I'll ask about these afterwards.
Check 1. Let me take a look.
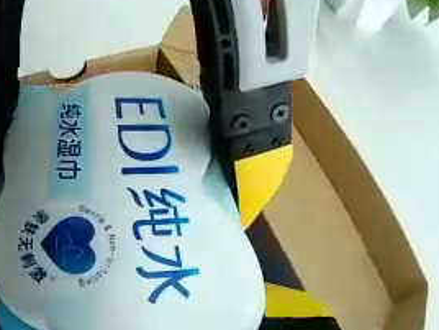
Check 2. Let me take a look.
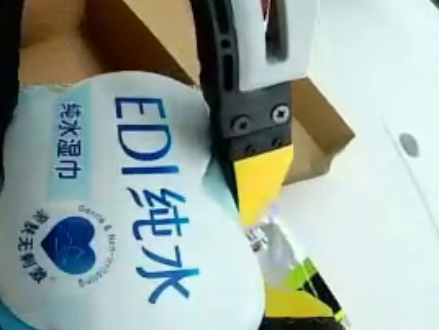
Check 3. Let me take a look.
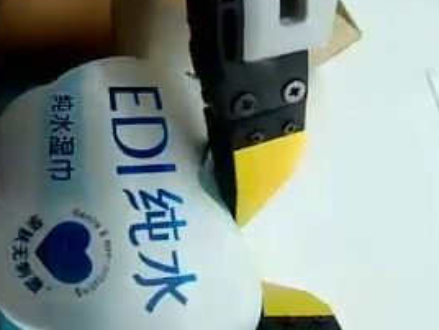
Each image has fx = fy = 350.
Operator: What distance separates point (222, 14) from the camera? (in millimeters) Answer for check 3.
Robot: 60 mm.
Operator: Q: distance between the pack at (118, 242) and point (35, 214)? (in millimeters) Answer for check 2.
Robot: 22 mm.
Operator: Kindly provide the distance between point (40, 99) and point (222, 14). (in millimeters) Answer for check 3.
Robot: 58 mm.
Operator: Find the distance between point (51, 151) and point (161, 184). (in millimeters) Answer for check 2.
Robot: 31 mm.
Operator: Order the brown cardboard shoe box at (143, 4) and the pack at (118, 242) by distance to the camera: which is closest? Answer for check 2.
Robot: The pack.
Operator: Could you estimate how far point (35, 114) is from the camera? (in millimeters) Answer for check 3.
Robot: 85 mm.
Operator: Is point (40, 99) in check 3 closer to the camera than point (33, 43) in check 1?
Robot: Yes.
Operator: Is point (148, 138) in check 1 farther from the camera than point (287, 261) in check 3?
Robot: No.
